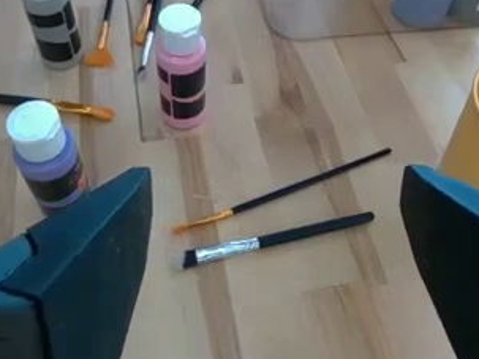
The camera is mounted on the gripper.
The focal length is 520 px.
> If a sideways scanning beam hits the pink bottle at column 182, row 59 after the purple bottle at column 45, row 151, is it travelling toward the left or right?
right
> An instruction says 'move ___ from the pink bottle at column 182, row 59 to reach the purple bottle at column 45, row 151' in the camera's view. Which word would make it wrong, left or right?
right
